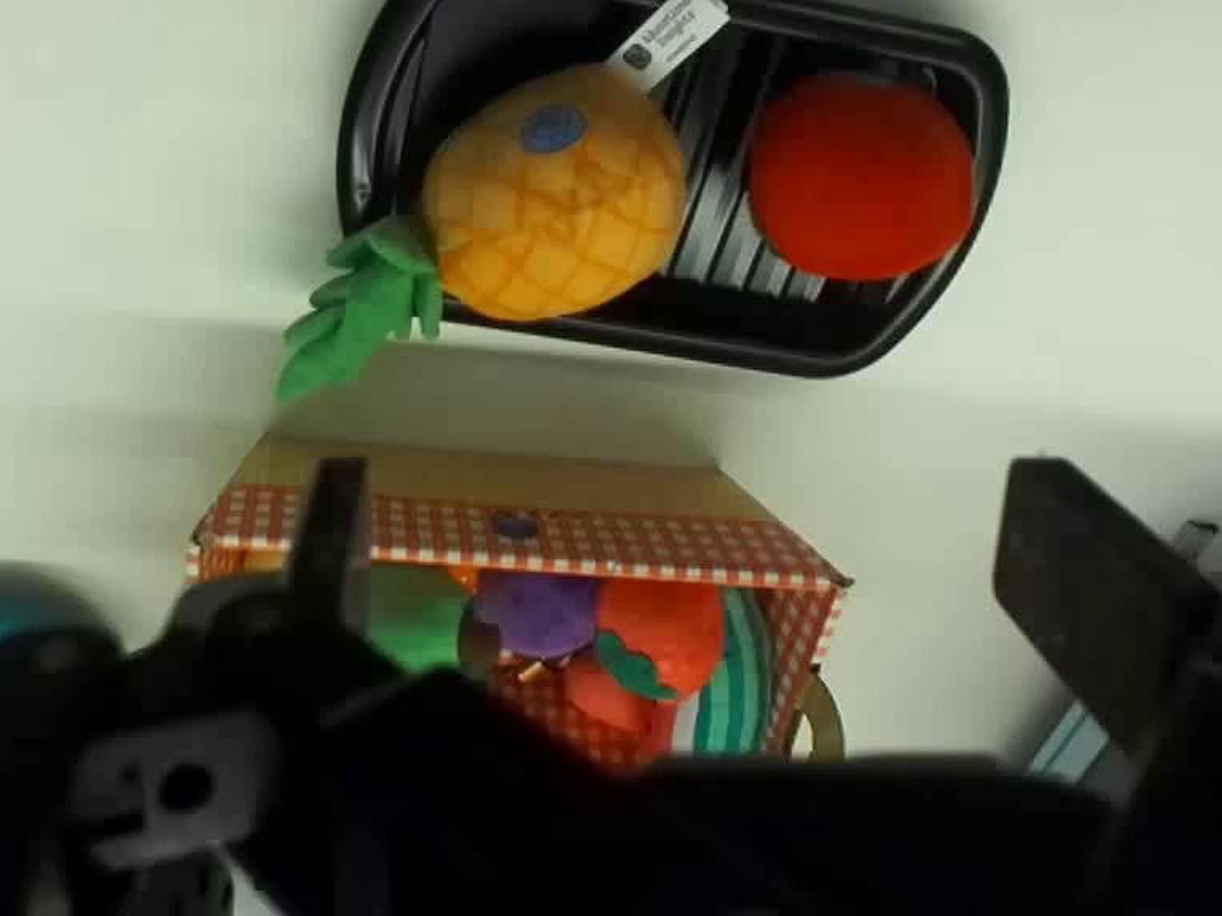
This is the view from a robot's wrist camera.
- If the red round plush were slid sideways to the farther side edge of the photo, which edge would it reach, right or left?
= left
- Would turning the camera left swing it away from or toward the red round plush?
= away from
